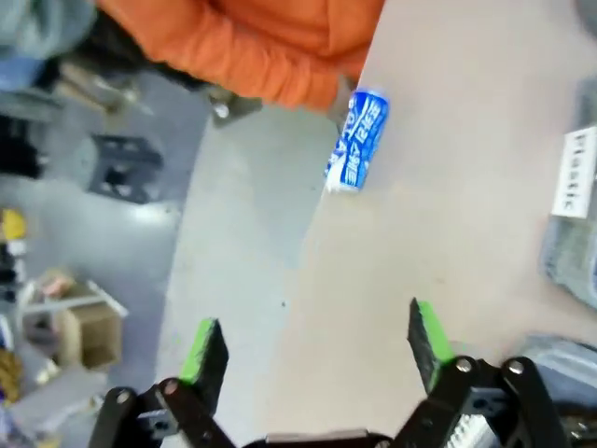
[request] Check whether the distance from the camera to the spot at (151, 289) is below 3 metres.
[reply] Yep
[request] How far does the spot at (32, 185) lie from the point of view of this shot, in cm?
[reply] 268.3 centimetres.
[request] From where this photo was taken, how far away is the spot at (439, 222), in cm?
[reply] Around 40.8 centimetres.
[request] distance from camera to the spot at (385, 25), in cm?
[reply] Looks like 43.6 centimetres.
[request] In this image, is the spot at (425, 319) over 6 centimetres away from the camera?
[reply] Yep
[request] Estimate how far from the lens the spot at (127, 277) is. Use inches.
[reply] It's 76.5 inches away.
